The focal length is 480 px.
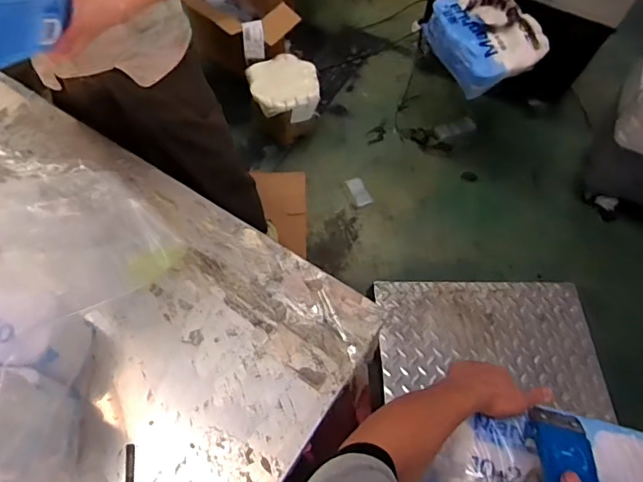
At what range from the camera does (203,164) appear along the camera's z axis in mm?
1114

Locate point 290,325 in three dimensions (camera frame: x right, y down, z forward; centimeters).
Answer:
(-5.3, 14.3, 80.0)

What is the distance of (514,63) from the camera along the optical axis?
1.640 m

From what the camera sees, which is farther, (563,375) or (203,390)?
(563,375)

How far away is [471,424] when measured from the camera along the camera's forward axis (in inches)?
25.07

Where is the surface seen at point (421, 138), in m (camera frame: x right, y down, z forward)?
(0.429, -0.443, 2.106)

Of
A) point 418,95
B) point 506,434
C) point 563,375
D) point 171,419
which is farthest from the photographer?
point 418,95

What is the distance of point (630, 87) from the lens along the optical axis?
183.9 centimetres

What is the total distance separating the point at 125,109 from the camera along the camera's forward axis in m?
0.979

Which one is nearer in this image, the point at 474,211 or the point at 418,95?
the point at 474,211

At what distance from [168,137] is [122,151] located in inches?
4.52

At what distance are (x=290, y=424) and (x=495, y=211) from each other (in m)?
1.601

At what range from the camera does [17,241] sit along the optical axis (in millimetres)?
831

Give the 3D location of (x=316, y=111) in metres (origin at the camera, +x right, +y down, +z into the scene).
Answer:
(-0.024, -0.551, 2.052)

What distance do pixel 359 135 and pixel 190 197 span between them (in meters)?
1.303

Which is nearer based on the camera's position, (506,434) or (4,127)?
(506,434)

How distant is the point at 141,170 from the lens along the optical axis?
37.04 inches

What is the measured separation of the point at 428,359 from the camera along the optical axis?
1120mm

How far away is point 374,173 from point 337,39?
818 mm

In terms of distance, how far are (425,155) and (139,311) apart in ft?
5.165

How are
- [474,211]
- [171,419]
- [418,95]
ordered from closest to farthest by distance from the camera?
[171,419], [474,211], [418,95]

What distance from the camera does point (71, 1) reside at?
75.5cm

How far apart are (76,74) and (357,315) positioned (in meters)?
0.731
